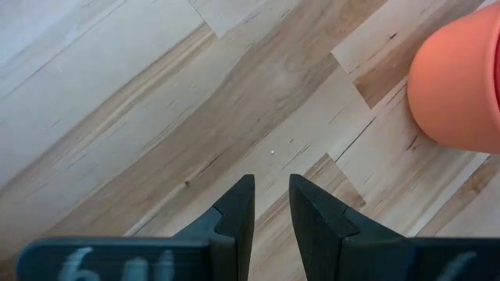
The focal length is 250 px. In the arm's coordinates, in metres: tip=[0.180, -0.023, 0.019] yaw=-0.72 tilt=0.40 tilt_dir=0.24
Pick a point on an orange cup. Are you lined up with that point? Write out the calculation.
Orange cup: pixel (451, 81)
Where the gripper would land: (256, 175)
Offset right in the image ≈ 0.088 m
Offset up in the image ≈ 0.049 m
Image right, in the arm's axes = (cos(yaw), sin(yaw)) = (cos(-0.72), sin(-0.72)) = (0.752, -0.659)
Image up, in the arm's axes = (-sin(yaw), cos(yaw)) = (0.659, 0.752)
Move = offset right × image right + offset up × image up = 0.088 × (0.752, -0.659) + 0.049 × (0.659, 0.752) = (0.098, -0.021) m
New position = tip + move = (0.180, -0.023) + (0.098, -0.021) = (0.278, -0.044) m
Length of the move = √(0.098² + (-0.021)²) = 0.100 m
Lined up (within 0.02 m)? 0.100 ≥ 0.02, so no
